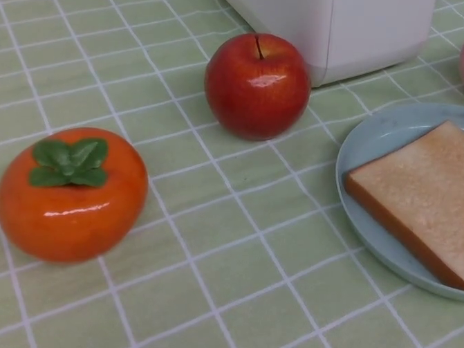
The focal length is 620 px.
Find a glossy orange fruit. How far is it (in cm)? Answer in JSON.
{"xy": [72, 193], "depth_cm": 34.9}
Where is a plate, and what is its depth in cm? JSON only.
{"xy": [397, 124], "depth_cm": 50.8}
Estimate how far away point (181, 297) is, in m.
0.369
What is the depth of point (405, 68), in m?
0.593
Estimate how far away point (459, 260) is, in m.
0.387
